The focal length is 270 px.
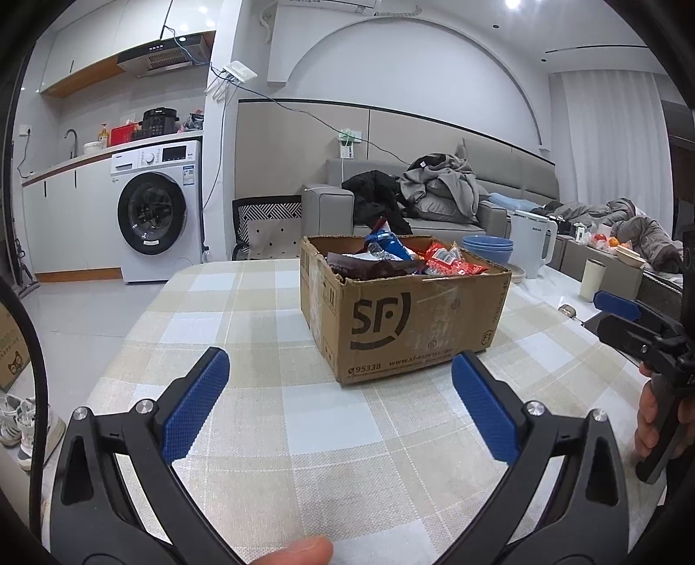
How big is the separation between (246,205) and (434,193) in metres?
1.614

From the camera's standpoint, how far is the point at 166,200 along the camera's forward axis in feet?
4.759

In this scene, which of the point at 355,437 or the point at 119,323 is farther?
the point at 119,323

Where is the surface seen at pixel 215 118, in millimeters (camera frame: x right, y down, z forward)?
(-803, -995, 1356)

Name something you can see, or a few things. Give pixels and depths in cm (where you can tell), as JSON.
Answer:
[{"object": "cup", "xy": [593, 278]}, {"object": "checked tablecloth", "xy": [269, 434], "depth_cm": 19.5}, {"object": "brown SF Express cardboard box", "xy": [403, 330], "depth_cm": 25.0}, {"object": "washing machine", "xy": [157, 213], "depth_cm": 147.5}]

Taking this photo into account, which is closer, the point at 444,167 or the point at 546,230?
the point at 546,230

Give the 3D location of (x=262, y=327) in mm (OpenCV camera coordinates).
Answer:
(-109, 72, 354)

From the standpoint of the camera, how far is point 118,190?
1.279m

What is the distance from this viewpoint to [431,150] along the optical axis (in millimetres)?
2490

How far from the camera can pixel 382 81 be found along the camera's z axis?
2022 millimetres

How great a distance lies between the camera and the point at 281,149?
6.895 feet

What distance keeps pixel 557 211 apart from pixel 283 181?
8.674 ft

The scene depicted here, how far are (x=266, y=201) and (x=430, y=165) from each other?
148.3 cm

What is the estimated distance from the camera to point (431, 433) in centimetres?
19.5

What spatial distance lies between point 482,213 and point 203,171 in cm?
228.2

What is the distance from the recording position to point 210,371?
0.278 ft

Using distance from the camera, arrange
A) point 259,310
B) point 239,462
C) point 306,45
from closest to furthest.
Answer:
point 239,462, point 259,310, point 306,45

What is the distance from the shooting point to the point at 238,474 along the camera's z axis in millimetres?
152
